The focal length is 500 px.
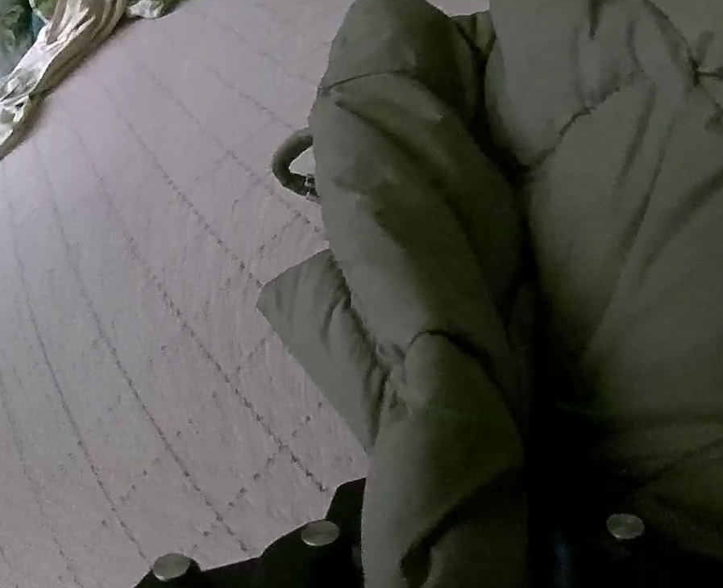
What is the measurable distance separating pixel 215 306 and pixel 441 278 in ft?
0.42

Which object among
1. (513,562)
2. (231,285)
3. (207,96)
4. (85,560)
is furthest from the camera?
(207,96)

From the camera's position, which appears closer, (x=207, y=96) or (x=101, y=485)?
(x=101, y=485)

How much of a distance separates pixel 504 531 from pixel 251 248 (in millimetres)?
166

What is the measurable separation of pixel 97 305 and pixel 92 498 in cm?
8.9

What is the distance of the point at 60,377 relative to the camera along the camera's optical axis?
0.632 feet

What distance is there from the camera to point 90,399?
0.18 m

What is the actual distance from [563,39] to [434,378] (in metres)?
0.09

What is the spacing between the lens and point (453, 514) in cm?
7.1

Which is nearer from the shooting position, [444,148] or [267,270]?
[444,148]

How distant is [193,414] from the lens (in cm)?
17.2

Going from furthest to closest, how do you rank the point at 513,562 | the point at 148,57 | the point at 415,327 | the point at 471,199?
the point at 148,57 > the point at 471,199 > the point at 415,327 > the point at 513,562

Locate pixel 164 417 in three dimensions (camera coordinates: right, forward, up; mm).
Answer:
(-76, 174, -45)

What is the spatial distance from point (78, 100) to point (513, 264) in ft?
1.24

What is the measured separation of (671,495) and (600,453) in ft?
0.07

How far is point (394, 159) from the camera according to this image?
0.356 feet

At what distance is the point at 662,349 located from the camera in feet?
0.29

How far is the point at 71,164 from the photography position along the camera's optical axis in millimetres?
282

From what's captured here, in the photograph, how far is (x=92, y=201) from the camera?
254mm

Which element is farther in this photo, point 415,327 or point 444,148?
point 444,148

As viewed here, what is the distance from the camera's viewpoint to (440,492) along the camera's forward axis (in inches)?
2.84

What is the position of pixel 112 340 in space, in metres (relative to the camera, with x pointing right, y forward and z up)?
(-0.110, 0.198, -0.019)

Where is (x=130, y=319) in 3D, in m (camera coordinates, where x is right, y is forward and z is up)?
(-0.103, 0.202, -0.010)
